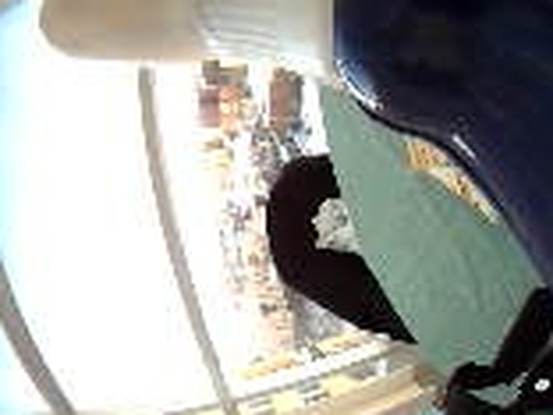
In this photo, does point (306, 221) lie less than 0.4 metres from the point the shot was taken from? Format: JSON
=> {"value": false}
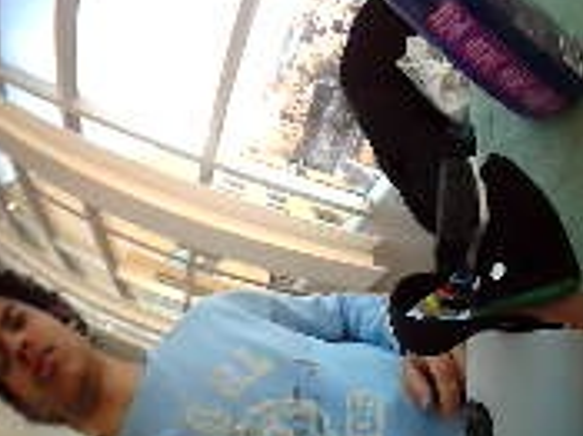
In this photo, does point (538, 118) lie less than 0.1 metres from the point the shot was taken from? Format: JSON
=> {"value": false}
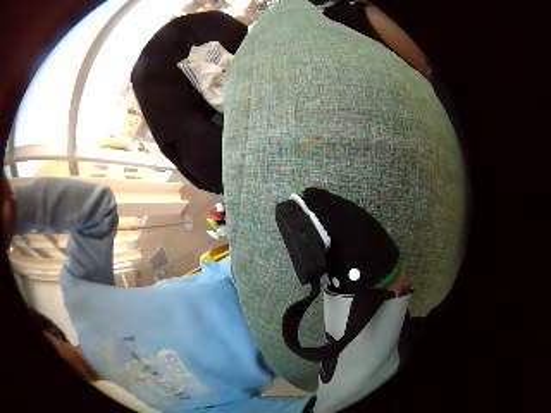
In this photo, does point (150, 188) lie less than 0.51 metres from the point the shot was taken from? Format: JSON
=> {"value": false}
